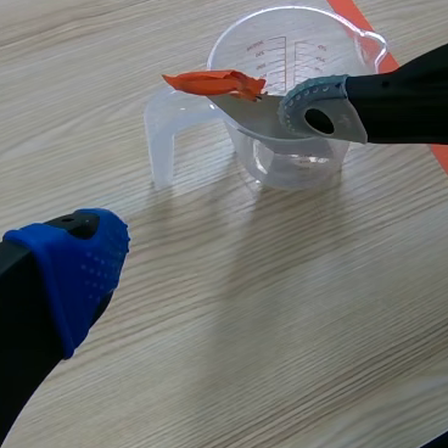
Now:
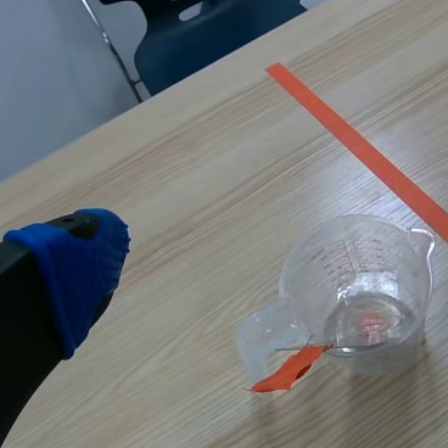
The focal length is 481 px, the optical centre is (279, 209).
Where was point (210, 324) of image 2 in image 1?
[114, 113]
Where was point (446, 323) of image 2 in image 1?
[365, 158]
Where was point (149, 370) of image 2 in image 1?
[34, 147]
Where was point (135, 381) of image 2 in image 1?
[16, 156]
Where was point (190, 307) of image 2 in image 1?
[94, 91]
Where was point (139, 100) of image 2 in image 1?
out of view
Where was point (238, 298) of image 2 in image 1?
[151, 93]
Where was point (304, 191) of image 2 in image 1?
[247, 0]
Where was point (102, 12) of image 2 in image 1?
out of view
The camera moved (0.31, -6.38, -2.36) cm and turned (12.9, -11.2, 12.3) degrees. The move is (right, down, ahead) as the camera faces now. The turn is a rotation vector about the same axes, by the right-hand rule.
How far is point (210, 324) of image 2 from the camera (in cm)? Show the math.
Same point in image 1: (114, 113)
Lens distortion: small
With the camera's turn undone = (114, 113) rotated by (-12.9, 11.2, -12.3) degrees = (210, 249)
Parallax in y = 249 − 324 = -75 px
Pixels from centre = 249 − 209 = 40 px
Depth = (focal length × move down − pixels from centre × move ahead) / parallax = (481 × (-6.38) − 40 × (-2.36)) / (-75) = (-3068.78 − (-94.4)) / (-75) = -2974.38 / (-75) = 39.7 cm
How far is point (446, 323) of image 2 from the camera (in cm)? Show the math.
Same point in image 1: (365, 158)
Lens distortion: small
With the camera's turn undone = (365, 158) rotated by (-12.9, 11.2, -12.3) degrees = (464, 238)
Parallax in y = 238 − 323 = -85 px
Pixels from centre = 238 − 209 = 29 px
Depth = (focal length × move down − pixels from centre × move ahead) / parallax = (481 × (-6.38) − 29 × (-2.36)) / (-85) = (-3068.78 − (-68.44)) / (-85) = -3000.34 / (-85) = 35.3 cm
